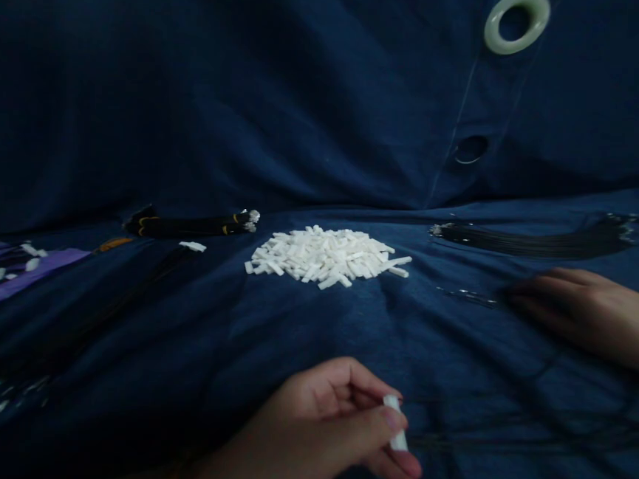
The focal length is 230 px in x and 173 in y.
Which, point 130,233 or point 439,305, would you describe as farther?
point 130,233

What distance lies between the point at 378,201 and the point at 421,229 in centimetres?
9.9

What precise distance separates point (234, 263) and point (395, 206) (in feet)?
0.997

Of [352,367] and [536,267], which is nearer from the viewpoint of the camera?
[352,367]

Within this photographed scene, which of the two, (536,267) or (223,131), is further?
(223,131)

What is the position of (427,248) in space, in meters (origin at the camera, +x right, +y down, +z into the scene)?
(0.165, 0.018, 0.363)

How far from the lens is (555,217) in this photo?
15.94 inches

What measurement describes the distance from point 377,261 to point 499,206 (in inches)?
12.07

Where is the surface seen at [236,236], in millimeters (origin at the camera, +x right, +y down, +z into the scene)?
(-158, -9, 442)

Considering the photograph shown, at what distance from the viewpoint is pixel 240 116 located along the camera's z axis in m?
0.343

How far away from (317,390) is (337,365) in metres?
0.023

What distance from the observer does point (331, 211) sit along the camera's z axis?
44.8cm

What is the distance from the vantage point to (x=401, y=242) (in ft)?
1.255

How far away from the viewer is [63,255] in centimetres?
39.5

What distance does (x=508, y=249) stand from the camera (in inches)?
13.84

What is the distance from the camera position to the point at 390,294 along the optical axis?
0.282m

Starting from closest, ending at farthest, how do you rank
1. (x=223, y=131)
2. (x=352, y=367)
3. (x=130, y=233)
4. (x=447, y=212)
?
(x=352, y=367) < (x=223, y=131) < (x=447, y=212) < (x=130, y=233)

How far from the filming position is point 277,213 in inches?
18.39

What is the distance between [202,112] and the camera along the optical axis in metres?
0.342

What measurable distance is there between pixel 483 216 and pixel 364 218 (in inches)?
8.05

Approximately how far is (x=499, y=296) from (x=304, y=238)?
0.864 feet

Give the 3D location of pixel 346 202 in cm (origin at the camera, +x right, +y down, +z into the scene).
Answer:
(5.1, -9.2, 43.6)

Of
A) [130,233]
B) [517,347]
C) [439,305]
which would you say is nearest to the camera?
[517,347]
